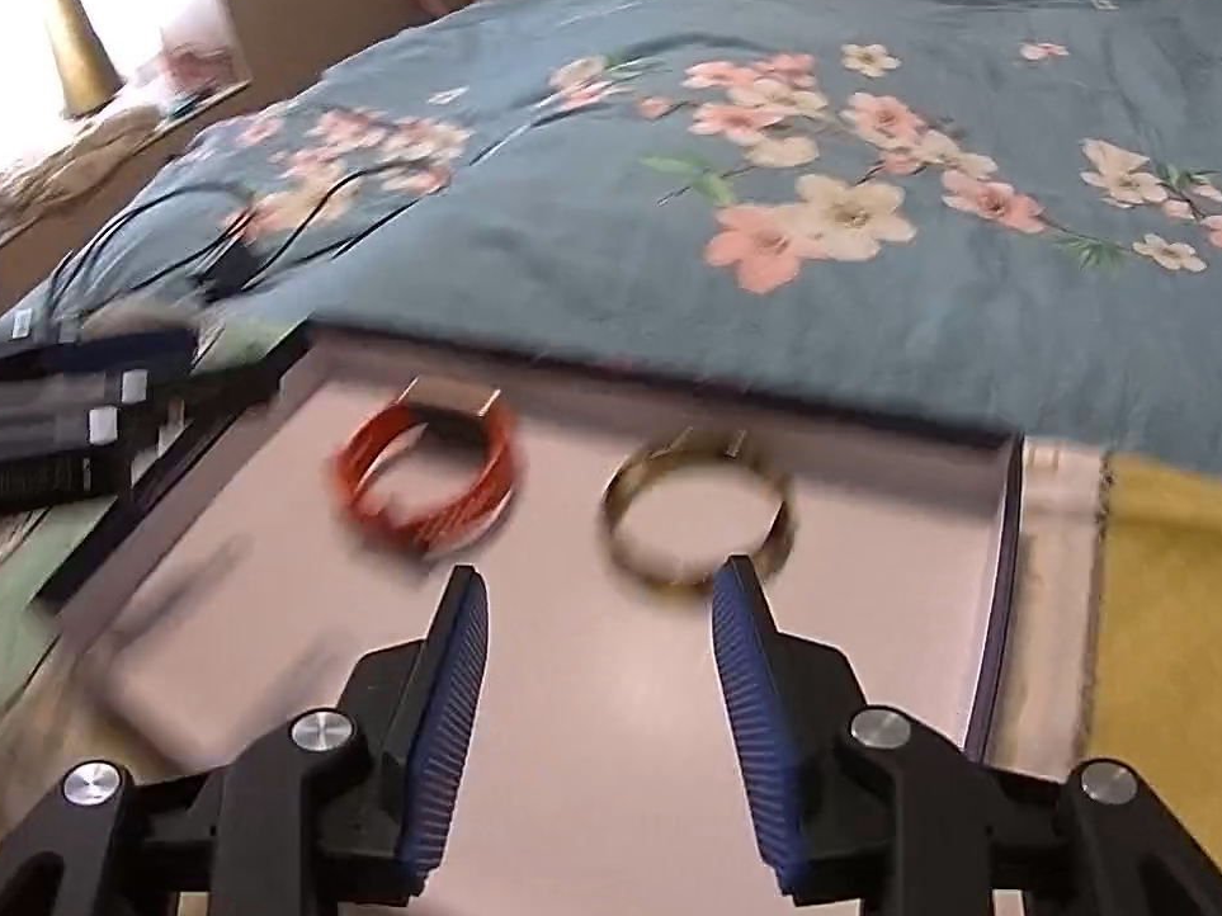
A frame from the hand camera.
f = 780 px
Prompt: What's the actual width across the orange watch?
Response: 0.067 m

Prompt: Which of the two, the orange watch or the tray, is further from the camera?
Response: The orange watch

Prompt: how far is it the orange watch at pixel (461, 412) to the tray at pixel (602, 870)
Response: 0.166 m

